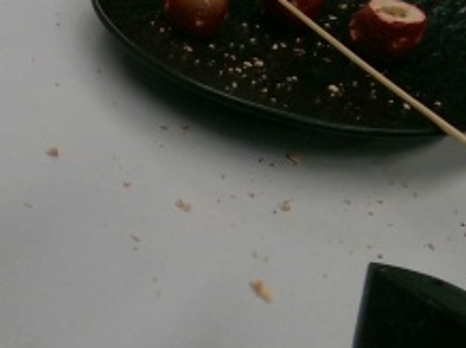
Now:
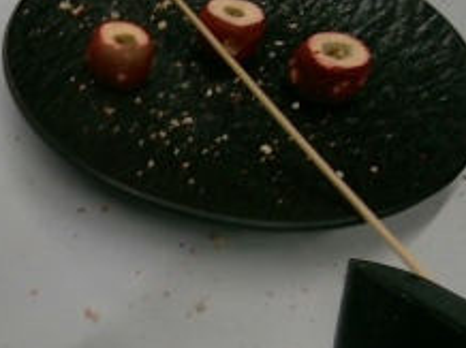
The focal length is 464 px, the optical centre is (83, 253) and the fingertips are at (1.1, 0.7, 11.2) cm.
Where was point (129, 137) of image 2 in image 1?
[209, 68]
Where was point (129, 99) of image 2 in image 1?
[204, 44]
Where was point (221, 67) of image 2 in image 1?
[284, 28]
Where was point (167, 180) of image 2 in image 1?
[252, 96]
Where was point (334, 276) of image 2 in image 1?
[406, 194]
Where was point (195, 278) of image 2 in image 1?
[277, 185]
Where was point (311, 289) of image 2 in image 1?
[385, 201]
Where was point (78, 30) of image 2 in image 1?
out of view
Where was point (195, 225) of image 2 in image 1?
[272, 145]
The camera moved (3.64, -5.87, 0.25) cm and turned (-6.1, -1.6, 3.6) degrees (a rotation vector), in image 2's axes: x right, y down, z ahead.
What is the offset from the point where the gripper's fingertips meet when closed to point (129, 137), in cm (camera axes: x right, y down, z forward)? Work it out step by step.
In image 1: (209, 68)
Lens distortion: small
Without the rotation = (209, 68) rotated by (6.1, 1.6, -3.6) degrees = (216, -2)
Disparity in y = -2 − 137 = -139 px
Pixels from centre = -2 − 253 = -255 px
Depth = (focal length × move down − pixels from centre × move ahead) / disparity = (464 × (-5.87) − (-255) × 0.25) / (-139) = (-2723.68 − (-63.75)) / (-139) = -2659.93 / (-139) = 19.1 cm
Right of the camera = (x − centre x) × depth / focal length = (129 − 83) × 19.1 / 464 = 1.9 cm
Down from the camera = (y − centre y) × depth / focal length = (137 − 253) × 19.1 / 464 = -4.8 cm
Offset = (right, down, depth) − fingertips = (1.9, -4.8, 19.1) − (1.1, 0.7, 11.2) = (0.8, -5.5, 7.9) cm
Between the fingers? no
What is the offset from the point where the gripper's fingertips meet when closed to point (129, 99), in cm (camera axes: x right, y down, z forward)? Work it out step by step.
In image 1: (204, 44)
Lens distortion: small
Without the rotation = (204, 44) rotated by (6.1, 1.6, -3.6) degrees = (209, -29)
Disparity in y = -29 − 99 = -128 px
Pixels from centre = -29 − 253 = -282 px
Depth = (focal length × move down − pixels from centre × move ahead) / disparity = (464 × (-5.87) − (-282) × 0.25) / (-128) = (-2723.68 − (-70.5)) / (-128) = -2653.18 / (-128) = 20.7 cm
Right of the camera = (x − centre x) × depth / focal length = (129 − 83) × 20.7 / 464 = 2.1 cm
Down from the camera = (y − centre y) × depth / focal length = (99 − 253) × 20.7 / 464 = -6.9 cm
Offset = (right, down, depth) − fingertips = (2.1, -6.9, 20.7) − (1.1, 0.7, 11.2) = (1.0, -7.6, 9.5) cm
Between the fingers? no
